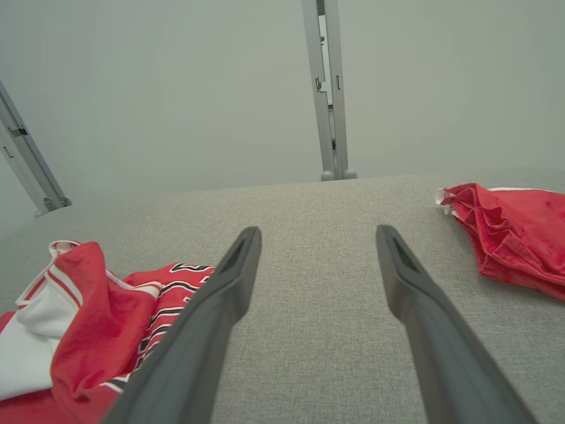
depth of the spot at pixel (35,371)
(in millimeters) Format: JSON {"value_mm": 241}
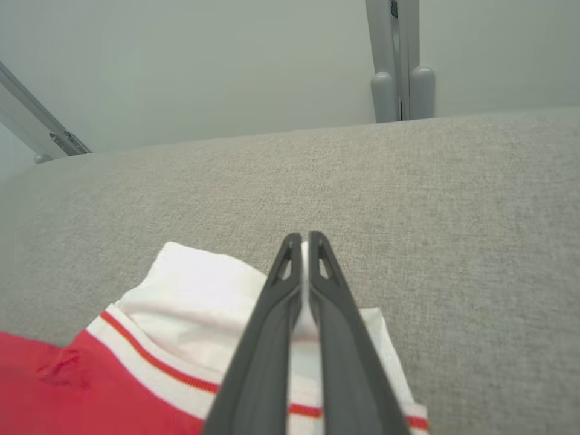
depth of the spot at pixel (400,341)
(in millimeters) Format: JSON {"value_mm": 125}
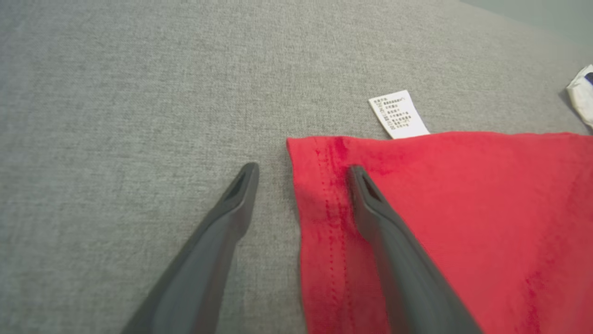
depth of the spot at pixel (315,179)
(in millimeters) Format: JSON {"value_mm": 103}
